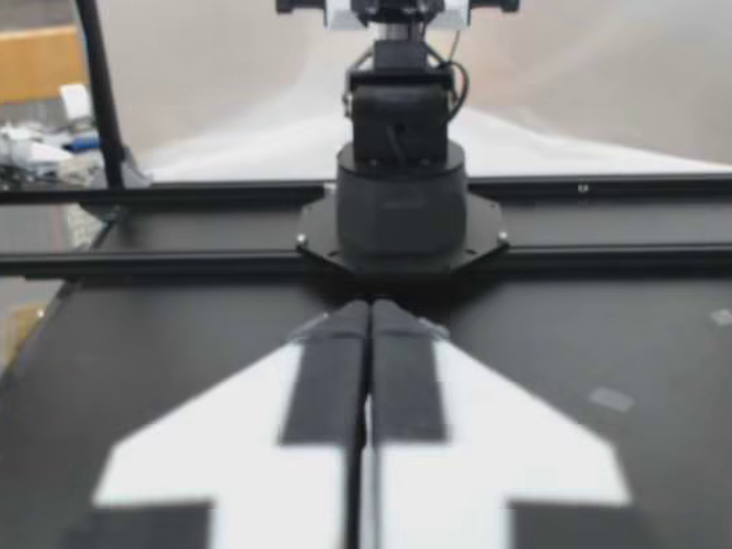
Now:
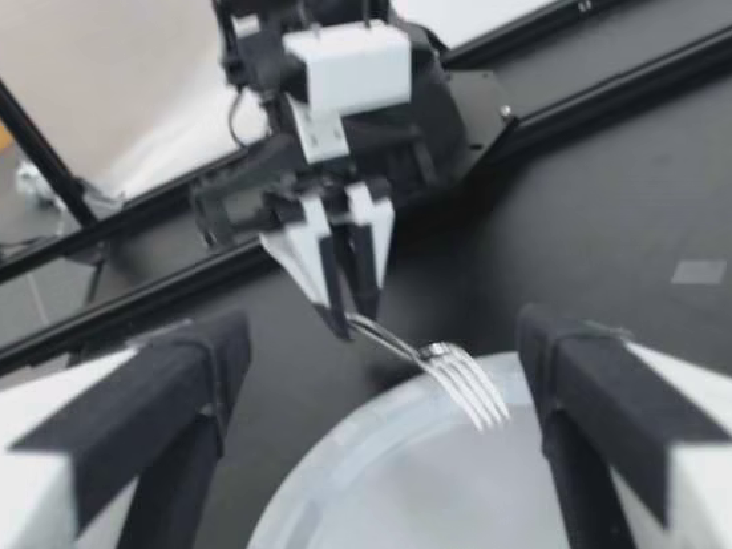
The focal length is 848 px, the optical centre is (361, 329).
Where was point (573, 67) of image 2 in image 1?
[560, 227]
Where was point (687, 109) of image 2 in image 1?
[637, 289]
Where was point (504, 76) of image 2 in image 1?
[506, 212]
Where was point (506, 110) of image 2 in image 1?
[503, 236]
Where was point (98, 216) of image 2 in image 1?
[126, 184]
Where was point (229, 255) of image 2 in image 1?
[237, 256]
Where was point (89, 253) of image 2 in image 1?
[104, 210]
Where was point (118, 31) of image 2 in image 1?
[213, 47]
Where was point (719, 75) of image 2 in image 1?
[667, 275]
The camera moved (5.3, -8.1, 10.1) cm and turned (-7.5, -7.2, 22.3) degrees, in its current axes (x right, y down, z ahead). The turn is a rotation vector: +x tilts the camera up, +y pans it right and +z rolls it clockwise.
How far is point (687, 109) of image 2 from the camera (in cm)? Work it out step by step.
Same point in image 1: (637, 289)
Lens distortion: small
Without the rotation = (637, 289) rotated by (7.5, 7.2, -22.3) degrees = (705, 43)
Shift in y = 43 − 109 = -66 px
Pixels from centre = 43 − 329 = -286 px
Depth = (focal length × move down − pixels from centre × move ahead) / shift = (848 × (-8.1) − (-286) × 10.1) / (-66) = (-6868.8 − (-2888.6)) / (-66) = -3980.2 / (-66) = 60.3 cm
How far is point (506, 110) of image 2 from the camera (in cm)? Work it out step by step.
Same point in image 1: (503, 236)
Lens distortion: small
Without the rotation = (503, 236) rotated by (7.5, 7.2, -22.3) degrees = (547, 49)
Shift in y = 49 − 110 = -61 px
Pixels from centre = 49 − 329 = -280 px
Depth = (focal length × move down − pixels from centre × move ahead) / shift = (848 × (-8.1) − (-280) × 10.1) / (-61) = (-6868.8 − (-2828)) / (-61) = -4040.8 / (-61) = 66.2 cm
